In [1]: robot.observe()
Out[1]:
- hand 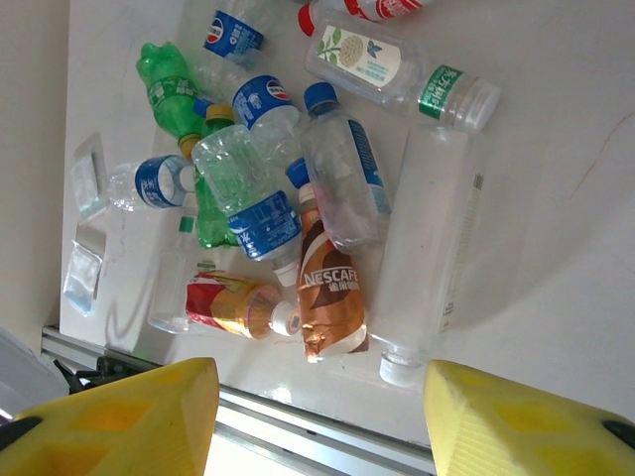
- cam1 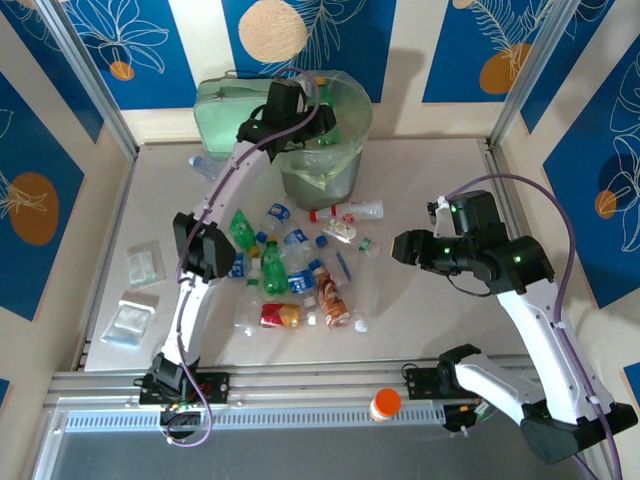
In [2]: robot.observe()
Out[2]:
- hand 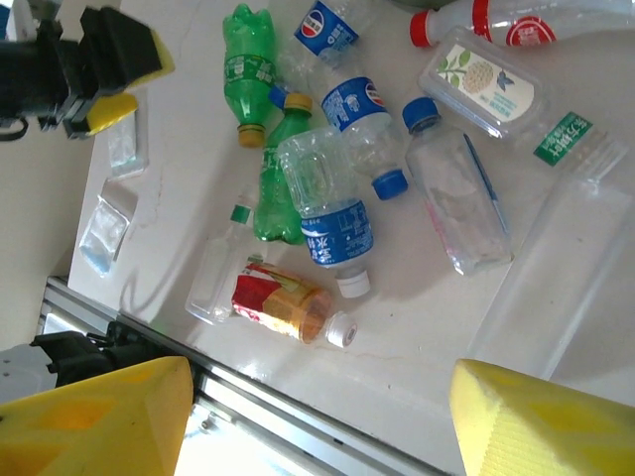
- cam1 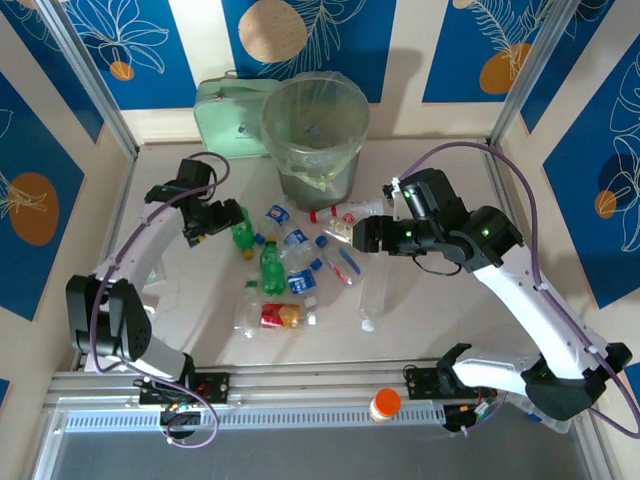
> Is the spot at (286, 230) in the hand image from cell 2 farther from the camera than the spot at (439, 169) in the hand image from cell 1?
yes
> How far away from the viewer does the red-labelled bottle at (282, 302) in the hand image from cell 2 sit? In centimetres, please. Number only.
38.4
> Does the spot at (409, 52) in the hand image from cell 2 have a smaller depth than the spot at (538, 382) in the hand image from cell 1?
no
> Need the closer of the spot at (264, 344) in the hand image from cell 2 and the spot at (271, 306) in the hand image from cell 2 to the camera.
spot at (271, 306) in the hand image from cell 2
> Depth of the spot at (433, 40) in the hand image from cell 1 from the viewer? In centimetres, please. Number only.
34.0
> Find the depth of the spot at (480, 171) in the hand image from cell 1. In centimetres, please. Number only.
29.0
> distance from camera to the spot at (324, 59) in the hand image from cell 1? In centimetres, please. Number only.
33.1
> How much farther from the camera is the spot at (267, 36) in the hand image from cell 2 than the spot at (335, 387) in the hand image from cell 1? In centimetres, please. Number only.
6.4
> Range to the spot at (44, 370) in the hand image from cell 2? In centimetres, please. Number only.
40.5
